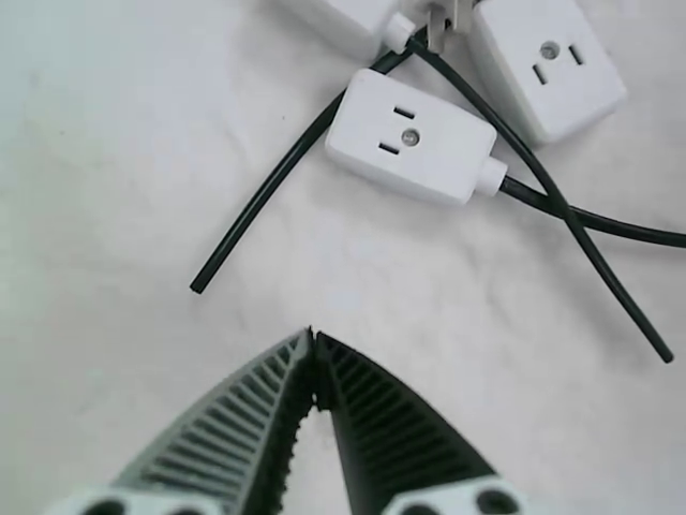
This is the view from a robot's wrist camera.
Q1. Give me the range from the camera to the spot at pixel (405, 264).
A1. Roughly 15.8 cm.

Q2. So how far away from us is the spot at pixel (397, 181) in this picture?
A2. Roughly 14.6 cm.

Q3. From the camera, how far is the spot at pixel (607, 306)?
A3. Roughly 15.4 cm.

